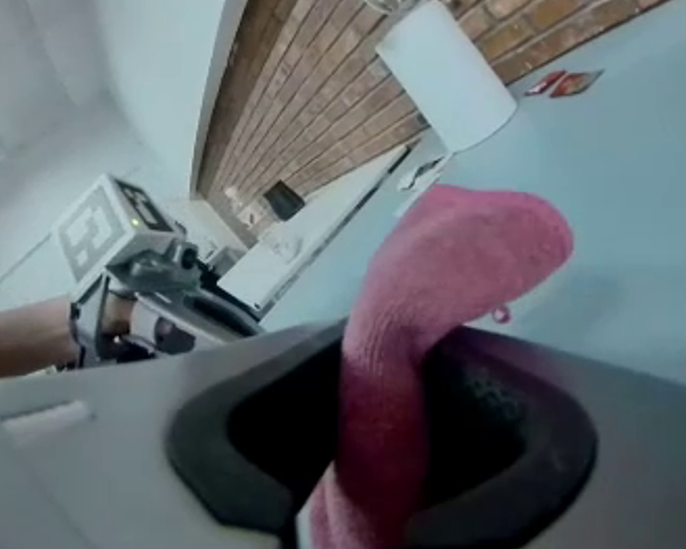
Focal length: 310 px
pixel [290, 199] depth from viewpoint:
129 centimeters
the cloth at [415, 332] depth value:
10 centimeters
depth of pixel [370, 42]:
64 centimeters
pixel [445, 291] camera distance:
9 centimeters
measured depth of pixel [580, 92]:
27 centimeters
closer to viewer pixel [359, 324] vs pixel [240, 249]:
pixel [359, 324]
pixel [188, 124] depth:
162 centimeters
